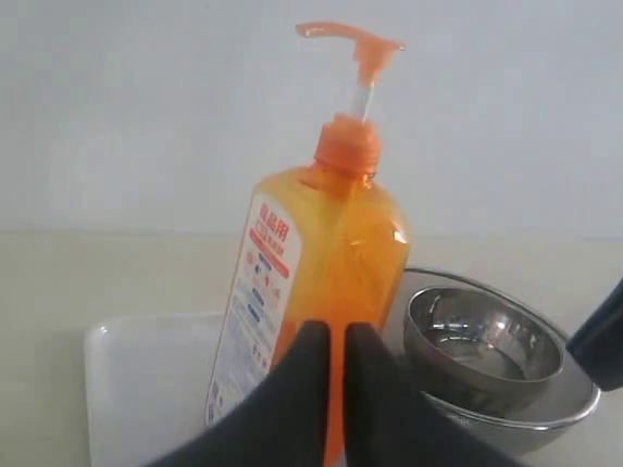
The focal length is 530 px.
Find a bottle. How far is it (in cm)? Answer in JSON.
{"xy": [327, 240], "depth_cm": 27.6}
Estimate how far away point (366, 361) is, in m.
0.096
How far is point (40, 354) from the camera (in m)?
0.430
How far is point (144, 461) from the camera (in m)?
0.358
